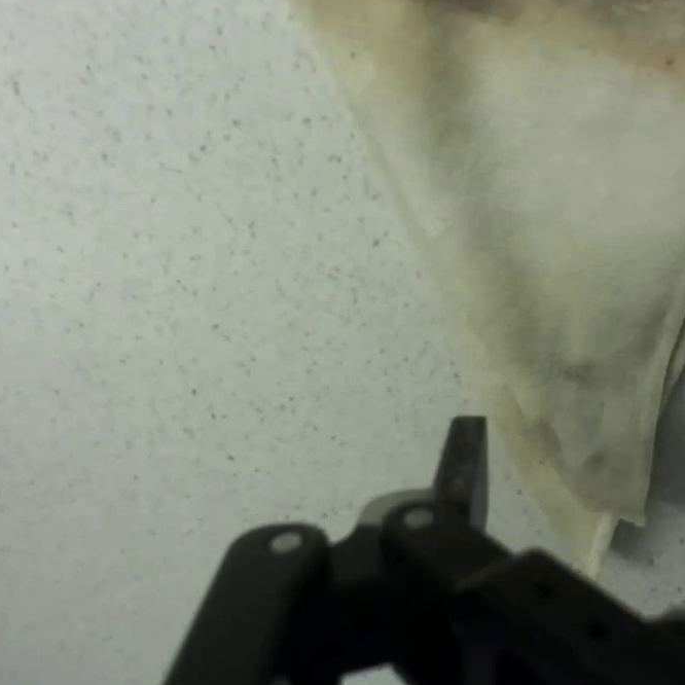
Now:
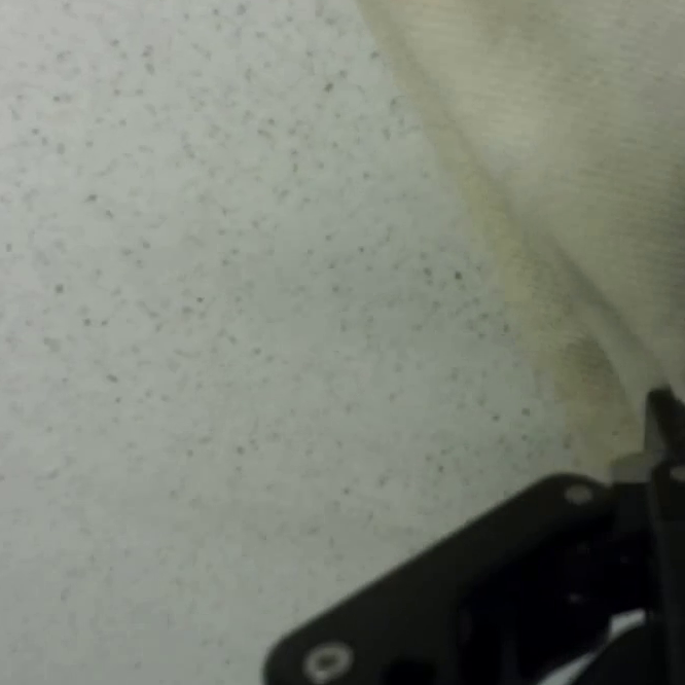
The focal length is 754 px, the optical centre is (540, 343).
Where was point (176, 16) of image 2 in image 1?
[266, 197]
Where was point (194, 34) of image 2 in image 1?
[279, 208]
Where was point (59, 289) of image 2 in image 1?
[192, 388]
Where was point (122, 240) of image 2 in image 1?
[235, 352]
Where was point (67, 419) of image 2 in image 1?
[199, 484]
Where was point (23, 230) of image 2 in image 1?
[168, 347]
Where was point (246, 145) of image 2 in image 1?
[317, 283]
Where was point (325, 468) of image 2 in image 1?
hidden
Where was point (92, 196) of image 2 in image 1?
[213, 322]
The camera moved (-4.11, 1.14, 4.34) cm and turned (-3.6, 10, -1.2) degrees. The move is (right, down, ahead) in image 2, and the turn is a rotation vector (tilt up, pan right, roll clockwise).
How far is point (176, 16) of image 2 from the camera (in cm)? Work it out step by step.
Match in image 1: (266, 197)
Lens distortion: small
Corrected for the turn = (266, 197) rotated by (3.6, -10, 1.2) degrees = (103, 124)
Parallax in y = 124 - 16 = 108 px
Pixels from centre = 124 - 343 = -219 px
Depth = (focal length * move down - pixels from centre * move ahead) / parallax = (754 * 1.14 - (-219) * 4.34) / 108 = (859.56 - (-950.46)) / 108 = 1810.02 / 108 = 16.8 cm
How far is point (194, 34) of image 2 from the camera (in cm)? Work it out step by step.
Match in image 1: (279, 208)
Lens distortion: small
Corrected for the turn = (279, 208) rotated by (3.6, -10, 1.2) degrees = (119, 138)
Parallax in y = 138 - 34 = 104 px
Pixels from centre = 138 - 343 = -205 px
Depth = (focal length * move down - pixels from centre * move ahead) / parallax = (754 * 1.14 - (-205) * 4.34) / 104 = (859.56 - (-889.7)) / 104 = 1749.26 / 104 = 16.8 cm
